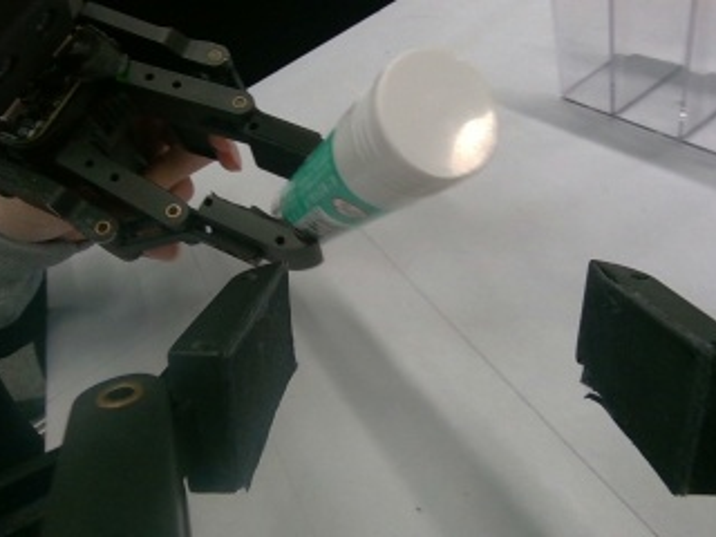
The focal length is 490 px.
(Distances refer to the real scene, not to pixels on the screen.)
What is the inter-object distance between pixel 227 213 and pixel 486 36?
1.024 feet

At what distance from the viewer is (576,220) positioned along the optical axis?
22.6 centimetres

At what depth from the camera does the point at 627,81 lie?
237 millimetres

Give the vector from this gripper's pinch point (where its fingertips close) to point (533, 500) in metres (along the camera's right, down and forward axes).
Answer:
(0.041, 0.071, 0.046)

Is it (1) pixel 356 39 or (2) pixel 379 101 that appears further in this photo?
(1) pixel 356 39

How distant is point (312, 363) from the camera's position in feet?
0.760

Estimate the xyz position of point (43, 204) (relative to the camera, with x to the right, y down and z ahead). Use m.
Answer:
(-0.097, -0.020, 0.158)

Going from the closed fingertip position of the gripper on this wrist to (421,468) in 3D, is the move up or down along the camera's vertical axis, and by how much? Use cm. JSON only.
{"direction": "down", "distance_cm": 6.8}

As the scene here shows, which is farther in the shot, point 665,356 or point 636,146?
point 636,146

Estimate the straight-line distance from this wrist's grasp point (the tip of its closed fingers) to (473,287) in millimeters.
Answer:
119

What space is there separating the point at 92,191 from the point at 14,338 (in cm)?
24.4

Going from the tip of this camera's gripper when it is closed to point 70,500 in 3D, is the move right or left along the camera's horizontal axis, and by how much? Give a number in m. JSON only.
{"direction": "left", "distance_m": 0.047}

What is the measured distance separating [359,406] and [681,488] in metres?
0.147

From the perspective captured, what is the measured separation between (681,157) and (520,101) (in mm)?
110

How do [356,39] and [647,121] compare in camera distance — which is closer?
[647,121]

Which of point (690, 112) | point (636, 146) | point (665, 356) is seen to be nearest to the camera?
point (665, 356)

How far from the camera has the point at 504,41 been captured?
14.34 inches

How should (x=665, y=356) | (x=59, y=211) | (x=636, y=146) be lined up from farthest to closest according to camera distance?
(x=636, y=146)
(x=59, y=211)
(x=665, y=356)

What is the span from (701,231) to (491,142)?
160 millimetres

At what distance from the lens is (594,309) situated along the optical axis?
0.090 metres

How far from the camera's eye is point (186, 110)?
0.178 m

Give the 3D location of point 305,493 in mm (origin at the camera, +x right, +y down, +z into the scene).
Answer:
(-20, 88, 191)

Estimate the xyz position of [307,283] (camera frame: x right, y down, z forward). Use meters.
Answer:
(-0.027, 0.008, 0.269)

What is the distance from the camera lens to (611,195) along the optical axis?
228mm

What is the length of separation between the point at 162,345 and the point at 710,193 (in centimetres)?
28.8

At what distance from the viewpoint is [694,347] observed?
6.5cm

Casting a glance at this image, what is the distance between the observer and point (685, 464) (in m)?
0.068
